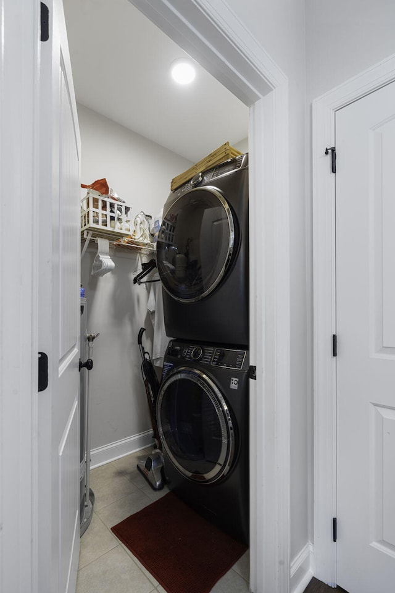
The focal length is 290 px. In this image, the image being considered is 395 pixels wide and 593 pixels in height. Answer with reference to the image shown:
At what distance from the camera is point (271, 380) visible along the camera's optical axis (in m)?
1.12

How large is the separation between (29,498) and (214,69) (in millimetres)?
1331

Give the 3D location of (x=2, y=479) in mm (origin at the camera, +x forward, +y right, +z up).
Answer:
(485, -332, -310)

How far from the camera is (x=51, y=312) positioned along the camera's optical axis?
625mm

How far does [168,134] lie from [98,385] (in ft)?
7.20

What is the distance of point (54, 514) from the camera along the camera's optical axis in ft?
2.30

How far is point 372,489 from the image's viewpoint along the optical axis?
1113 mm

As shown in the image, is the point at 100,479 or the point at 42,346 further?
the point at 100,479

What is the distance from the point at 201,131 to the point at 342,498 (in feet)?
8.81

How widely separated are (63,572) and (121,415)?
1489 millimetres

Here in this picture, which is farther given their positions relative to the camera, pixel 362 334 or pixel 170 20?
pixel 362 334

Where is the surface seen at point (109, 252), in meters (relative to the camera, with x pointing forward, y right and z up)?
(2.23, -0.69, 0.34)

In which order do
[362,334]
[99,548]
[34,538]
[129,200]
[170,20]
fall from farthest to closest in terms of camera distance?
[129,200] > [99,548] > [362,334] > [170,20] > [34,538]

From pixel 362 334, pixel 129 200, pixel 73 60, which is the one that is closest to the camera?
pixel 362 334

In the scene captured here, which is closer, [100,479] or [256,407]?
[256,407]

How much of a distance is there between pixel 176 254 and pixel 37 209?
3.82 ft

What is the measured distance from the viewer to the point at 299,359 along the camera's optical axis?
125 cm

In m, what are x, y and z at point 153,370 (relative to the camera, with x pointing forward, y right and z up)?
(2.19, -0.34, -0.57)

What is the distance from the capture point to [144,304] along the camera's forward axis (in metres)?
2.49

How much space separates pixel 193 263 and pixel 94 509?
1552 millimetres

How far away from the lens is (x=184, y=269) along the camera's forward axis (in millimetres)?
1640

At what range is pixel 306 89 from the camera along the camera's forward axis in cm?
134

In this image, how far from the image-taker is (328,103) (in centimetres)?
125
